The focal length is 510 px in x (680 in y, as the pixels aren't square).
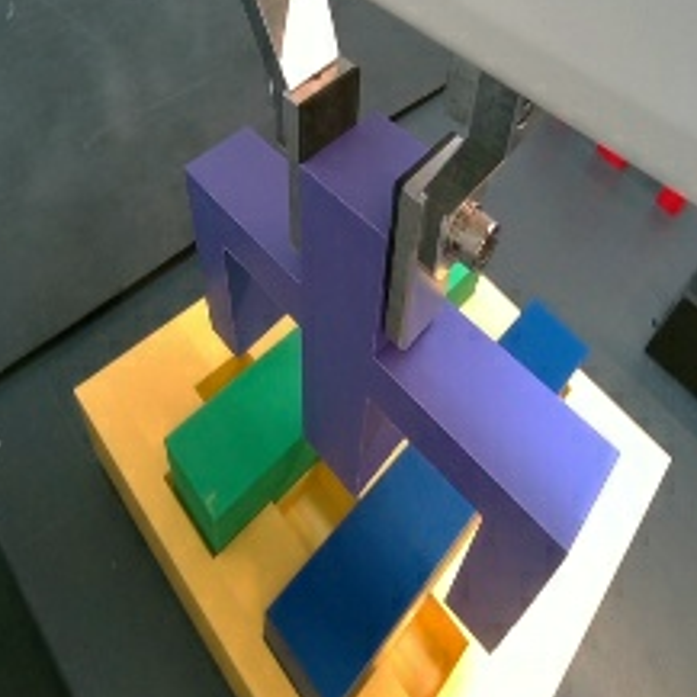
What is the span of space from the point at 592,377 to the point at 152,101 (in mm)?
351

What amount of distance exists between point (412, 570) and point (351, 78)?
138 millimetres

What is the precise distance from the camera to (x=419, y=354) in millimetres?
147

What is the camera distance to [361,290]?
0.442ft

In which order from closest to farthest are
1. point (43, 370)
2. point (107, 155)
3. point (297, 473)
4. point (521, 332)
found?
point (297, 473) < point (521, 332) < point (43, 370) < point (107, 155)

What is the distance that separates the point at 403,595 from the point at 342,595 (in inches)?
0.93

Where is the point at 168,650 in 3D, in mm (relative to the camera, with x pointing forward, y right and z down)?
(243, -90, 113)

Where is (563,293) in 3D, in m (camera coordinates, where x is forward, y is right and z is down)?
(0.419, 0.177, -0.033)

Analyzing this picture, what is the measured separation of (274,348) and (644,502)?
20.3 cm

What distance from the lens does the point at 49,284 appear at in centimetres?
31.0

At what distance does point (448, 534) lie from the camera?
208mm

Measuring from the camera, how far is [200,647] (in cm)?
24.6

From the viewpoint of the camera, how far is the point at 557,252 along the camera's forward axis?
0.445 meters

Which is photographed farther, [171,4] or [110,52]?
[171,4]

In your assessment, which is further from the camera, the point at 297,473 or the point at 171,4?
the point at 171,4

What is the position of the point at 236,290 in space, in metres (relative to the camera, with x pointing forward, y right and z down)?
(0.203, -0.046, -0.017)

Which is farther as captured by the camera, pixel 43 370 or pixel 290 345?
pixel 43 370

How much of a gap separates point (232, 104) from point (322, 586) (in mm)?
296

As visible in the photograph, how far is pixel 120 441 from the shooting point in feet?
0.775

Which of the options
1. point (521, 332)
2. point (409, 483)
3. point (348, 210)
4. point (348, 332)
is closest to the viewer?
point (348, 210)

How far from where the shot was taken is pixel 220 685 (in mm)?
240

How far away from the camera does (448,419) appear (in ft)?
0.449

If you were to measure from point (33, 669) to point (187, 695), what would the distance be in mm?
69
